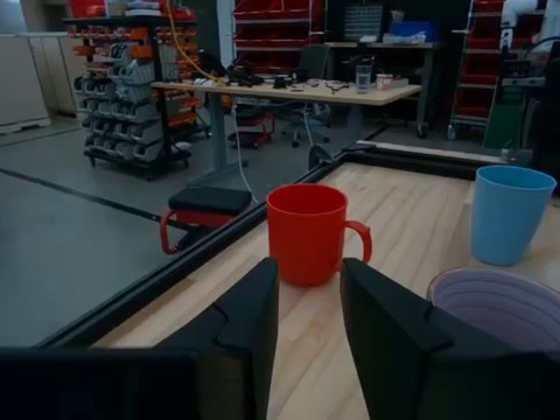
range to the red mug at pixel x=299, y=226 from gripper tips: 25.1 centimeters
